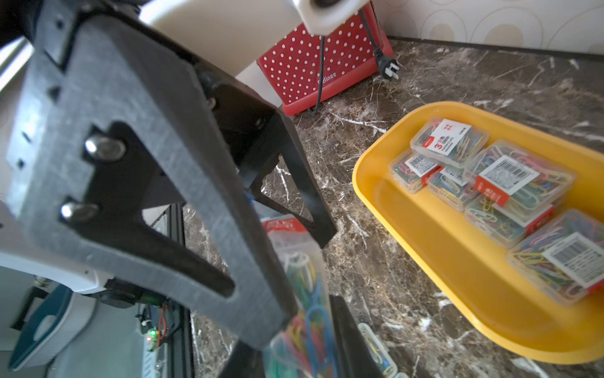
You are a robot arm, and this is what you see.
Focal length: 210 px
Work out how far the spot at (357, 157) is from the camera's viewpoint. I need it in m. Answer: 0.388 meters.
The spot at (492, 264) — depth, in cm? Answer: 22.2 centimeters.
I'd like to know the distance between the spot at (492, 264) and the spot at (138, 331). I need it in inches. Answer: 26.4 inches.
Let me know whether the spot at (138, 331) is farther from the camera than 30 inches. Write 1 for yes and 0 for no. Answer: 0
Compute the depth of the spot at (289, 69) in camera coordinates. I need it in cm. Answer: 46.0 centimeters.
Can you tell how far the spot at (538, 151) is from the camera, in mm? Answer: 207 millimeters.
